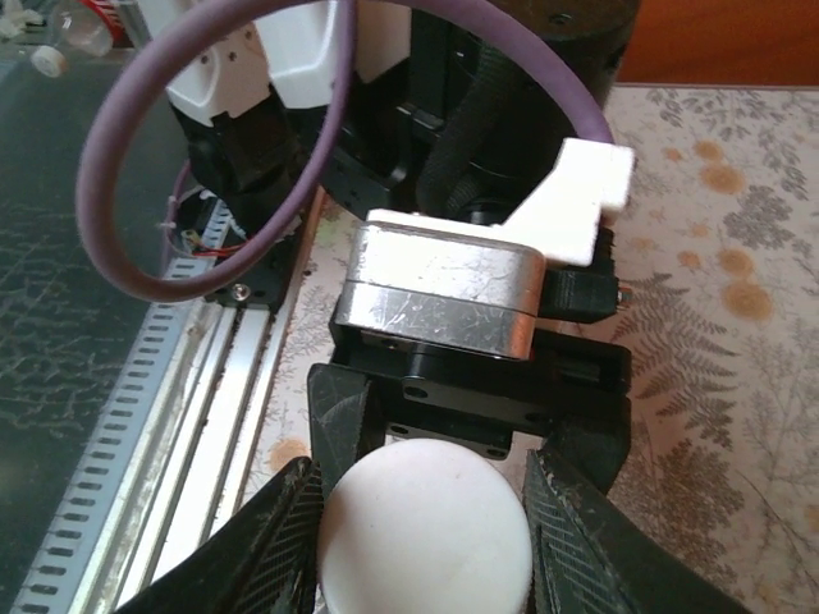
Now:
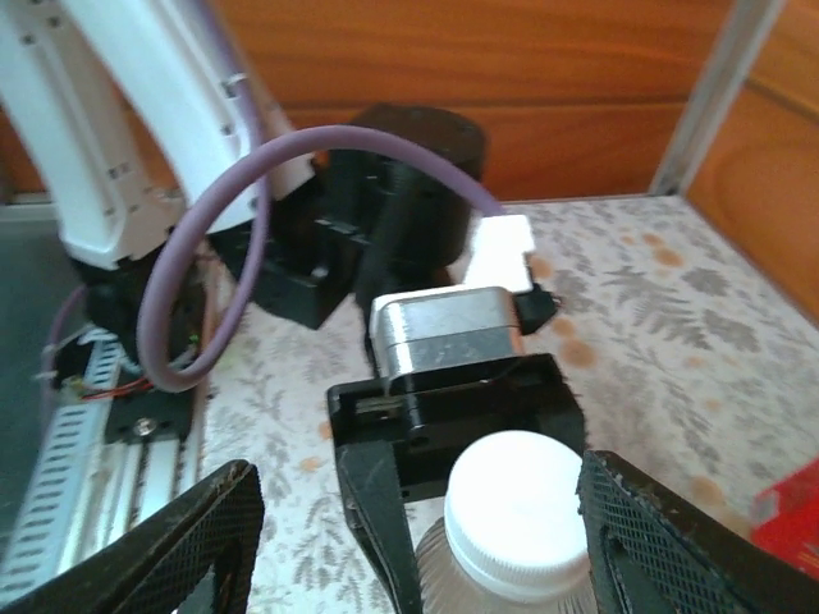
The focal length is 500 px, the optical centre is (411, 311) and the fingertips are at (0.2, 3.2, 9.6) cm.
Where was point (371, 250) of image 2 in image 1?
[437, 149]
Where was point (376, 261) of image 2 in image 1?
[442, 164]
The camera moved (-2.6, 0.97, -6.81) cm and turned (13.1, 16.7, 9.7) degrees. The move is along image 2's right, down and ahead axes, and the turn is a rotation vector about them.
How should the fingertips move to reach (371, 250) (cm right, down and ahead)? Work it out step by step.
In image 1: (437, 149)
Lens distortion: small
Without the rotation = (437, 149) rotated by (-13.1, -16.7, -9.7) degrees = (273, 276)
Parallax in x = 273 - 371 = -98 px
Pixels from centre = 273 - 411 = -138 px
Depth = (focal length * move right - pixels from centre * move ahead) / parallax = (500 * (-2.6) - (-138) * (-6.81)) / (-98) = (-1300 - 939.78) / (-98) = -2239.78 / (-98) = 22.9 cm
Right of the camera = (x - centre x) * depth / focal length = (371 - 411) * 22.9 / 500 = -1.8 cm
Down from the camera = (y - centre y) * depth / focal length = (250 - 311) * 22.9 / 500 = -2.8 cm
Offset = (right, down, depth) - fingertips = (-1.8, -2.8, 22.9) - (0.2, 3.2, 9.6) = (-2.0, -6.0, 13.3) cm
Between the fingers? no
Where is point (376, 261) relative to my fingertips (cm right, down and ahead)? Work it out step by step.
In image 1: (442, 164)
Lens distortion: small
Without the rotation = (442, 164) rotated by (-13.1, -16.7, -9.7) degrees = (280, 289)
Parallax in x = 280 - 376 = -96 px
Pixels from centre = 280 - 411 = -131 px
Depth = (focal length * move right - pixels from centre * move ahead) / parallax = (500 * (-2.6) - (-131) * (-6.81)) / (-96) = (-1300 - 892.11) / (-96) = -2192.11 / (-96) = 22.8 cm
Right of the camera = (x - centre x) * depth / focal length = (376 - 411) * 22.8 / 500 = -1.6 cm
Down from the camera = (y - centre y) * depth / focal length = (261 - 311) * 22.8 / 500 = -2.3 cm
Offset = (right, down, depth) - fingertips = (-1.6, -2.3, 22.8) - (0.2, 3.2, 9.6) = (-1.8, -5.5, 13.2) cm
Between the fingers? no
